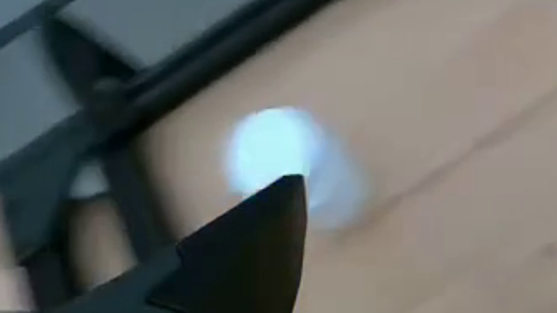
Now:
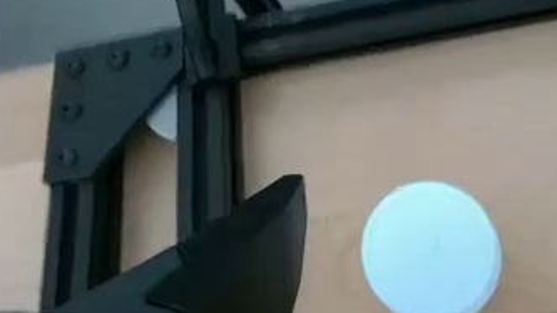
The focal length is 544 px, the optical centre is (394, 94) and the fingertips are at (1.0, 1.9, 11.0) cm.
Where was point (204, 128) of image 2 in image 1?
[122, 178]
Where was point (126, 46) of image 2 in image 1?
[40, 143]
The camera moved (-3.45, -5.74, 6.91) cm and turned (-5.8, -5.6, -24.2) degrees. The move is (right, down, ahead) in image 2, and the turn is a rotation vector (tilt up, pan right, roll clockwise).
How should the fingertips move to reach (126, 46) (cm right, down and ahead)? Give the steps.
In image 1: (40, 143)
Lens distortion: small
Without the rotation = (40, 143) rotated by (5.8, 5.6, 24.2) degrees = (129, -43)
Shift in y = -43 - 46 = -89 px
Pixels from centre = -43 - 94 = -137 px
Depth = (focal length * move down - pixels from centre * move ahead) / shift = (544 * (-5.74) - (-137) * 6.91) / (-89) = (-3122.56 - (-946.67)) / (-89) = -2175.89 / (-89) = 24.4 cm
Right of the camera = (x - centre x) * depth / focal length = (126 - 394) * 24.4 / 544 = -12.0 cm
Down from the camera = (y - centre y) * depth / focal length = (46 - 94) * 24.4 / 544 = -2.2 cm
Offset = (right, down, depth) - fingertips = (-12.0, -2.2, 24.4) - (1.0, 1.9, 11.0) = (-13.0, -4.1, 13.4) cm
Would closing now pinch that exact spot? no
